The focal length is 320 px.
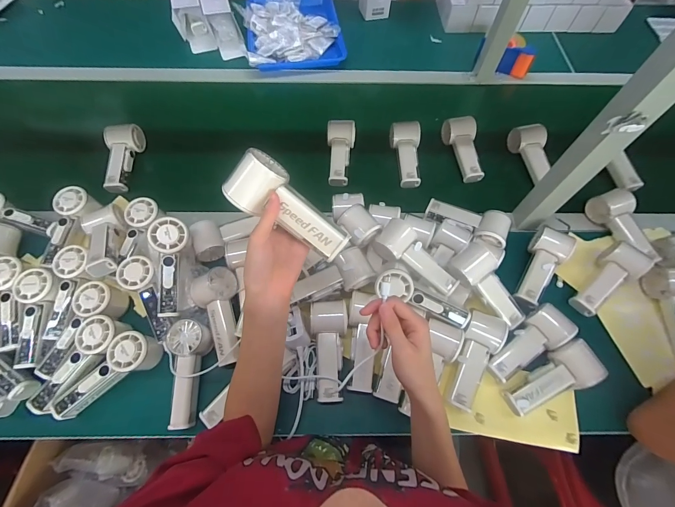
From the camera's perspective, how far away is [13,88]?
1.229 metres

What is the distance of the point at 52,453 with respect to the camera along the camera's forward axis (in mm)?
772

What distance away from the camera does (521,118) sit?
2.903ft

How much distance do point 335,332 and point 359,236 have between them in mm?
160

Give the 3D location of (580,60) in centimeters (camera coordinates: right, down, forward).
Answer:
(77.5, -61.4, 102.6)

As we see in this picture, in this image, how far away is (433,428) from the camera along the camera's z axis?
37.3 centimetres

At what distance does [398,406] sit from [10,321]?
622mm

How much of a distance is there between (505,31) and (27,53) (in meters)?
1.335

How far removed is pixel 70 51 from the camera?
101.5 cm

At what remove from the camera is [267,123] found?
1081mm

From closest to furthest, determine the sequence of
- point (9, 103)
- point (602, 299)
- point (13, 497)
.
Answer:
1. point (602, 299)
2. point (13, 497)
3. point (9, 103)

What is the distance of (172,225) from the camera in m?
0.506

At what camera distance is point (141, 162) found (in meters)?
0.716

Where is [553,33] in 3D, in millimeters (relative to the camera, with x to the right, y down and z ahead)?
(615, -628, 917)

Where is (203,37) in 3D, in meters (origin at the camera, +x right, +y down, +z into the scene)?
(-0.374, -0.604, 0.898)

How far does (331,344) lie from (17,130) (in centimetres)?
166.1

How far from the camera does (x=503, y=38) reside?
73.1 centimetres

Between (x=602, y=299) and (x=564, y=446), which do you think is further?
(x=602, y=299)

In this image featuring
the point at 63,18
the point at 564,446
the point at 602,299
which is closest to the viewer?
the point at 564,446

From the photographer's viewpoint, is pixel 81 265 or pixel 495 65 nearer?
pixel 81 265

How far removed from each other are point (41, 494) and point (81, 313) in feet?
1.992

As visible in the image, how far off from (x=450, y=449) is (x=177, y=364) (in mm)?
395

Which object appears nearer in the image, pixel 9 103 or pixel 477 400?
pixel 477 400
